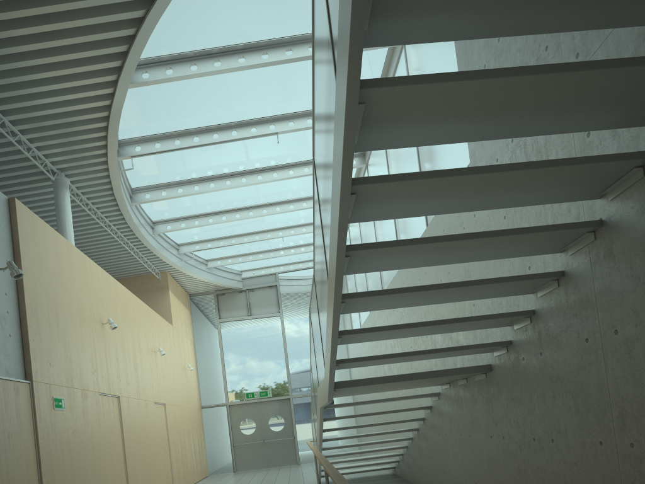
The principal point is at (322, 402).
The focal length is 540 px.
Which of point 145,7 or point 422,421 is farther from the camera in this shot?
point 422,421

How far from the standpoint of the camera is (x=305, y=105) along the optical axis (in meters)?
8.18

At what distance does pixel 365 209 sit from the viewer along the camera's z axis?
2834 mm

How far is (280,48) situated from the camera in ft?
22.0

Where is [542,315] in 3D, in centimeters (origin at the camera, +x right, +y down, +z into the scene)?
(161, -64, 394)

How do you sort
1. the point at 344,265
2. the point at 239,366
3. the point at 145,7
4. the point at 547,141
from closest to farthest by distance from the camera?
1. the point at 344,265
2. the point at 547,141
3. the point at 145,7
4. the point at 239,366

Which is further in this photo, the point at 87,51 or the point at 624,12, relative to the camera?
the point at 87,51

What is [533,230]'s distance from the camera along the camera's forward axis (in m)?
3.07

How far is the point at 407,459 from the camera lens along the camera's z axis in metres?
9.45

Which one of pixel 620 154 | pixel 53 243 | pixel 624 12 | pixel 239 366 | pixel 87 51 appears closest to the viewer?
pixel 624 12

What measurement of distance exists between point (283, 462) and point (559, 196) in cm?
1427

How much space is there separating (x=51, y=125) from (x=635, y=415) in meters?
7.31

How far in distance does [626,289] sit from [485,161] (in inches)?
87.9

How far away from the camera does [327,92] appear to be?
8.76 feet

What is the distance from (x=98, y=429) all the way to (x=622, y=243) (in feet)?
22.7

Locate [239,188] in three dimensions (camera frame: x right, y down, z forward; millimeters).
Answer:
(-1653, -4270, 10676)

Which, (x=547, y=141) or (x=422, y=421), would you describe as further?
(x=422, y=421)

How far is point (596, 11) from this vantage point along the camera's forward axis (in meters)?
2.00

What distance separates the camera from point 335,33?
2204mm

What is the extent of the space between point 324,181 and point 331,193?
0.55 metres

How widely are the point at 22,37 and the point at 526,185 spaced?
209 inches

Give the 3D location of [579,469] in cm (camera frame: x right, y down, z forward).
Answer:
(176, 46, 366)

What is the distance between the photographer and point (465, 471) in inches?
243
